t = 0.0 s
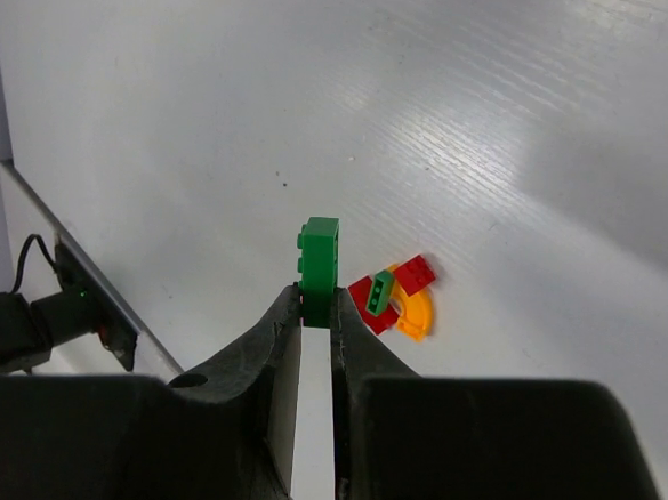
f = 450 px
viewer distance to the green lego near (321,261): 0.132 m
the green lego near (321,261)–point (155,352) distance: 0.434 m
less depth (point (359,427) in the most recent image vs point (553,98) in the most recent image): point (359,427) in the most recent image
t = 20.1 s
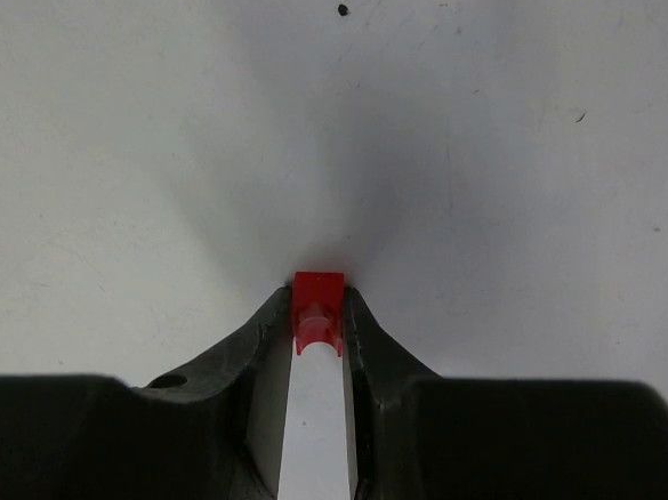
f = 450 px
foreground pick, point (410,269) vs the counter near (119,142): the counter near (119,142)
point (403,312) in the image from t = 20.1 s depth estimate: 0.155 m
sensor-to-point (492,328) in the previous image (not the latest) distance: 0.224 m
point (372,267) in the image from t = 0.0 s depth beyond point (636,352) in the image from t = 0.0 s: 0.078 m
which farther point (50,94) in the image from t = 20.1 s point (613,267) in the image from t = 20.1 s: point (613,267) in the image from t = 20.1 s
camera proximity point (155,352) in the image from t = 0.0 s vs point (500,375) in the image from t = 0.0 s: point (500,375) in the image from t = 0.0 s
